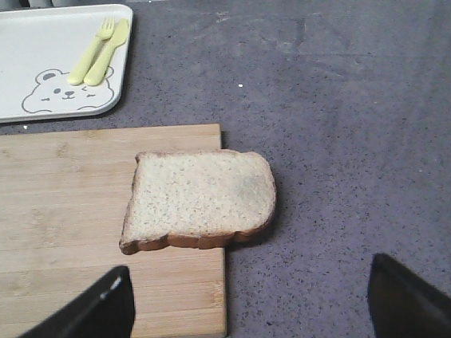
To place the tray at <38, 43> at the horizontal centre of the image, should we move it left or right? right
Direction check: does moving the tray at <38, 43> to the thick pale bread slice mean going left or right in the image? right
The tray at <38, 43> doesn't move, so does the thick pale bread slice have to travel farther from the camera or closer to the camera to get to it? farther
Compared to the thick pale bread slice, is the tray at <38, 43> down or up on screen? up
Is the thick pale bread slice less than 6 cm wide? no
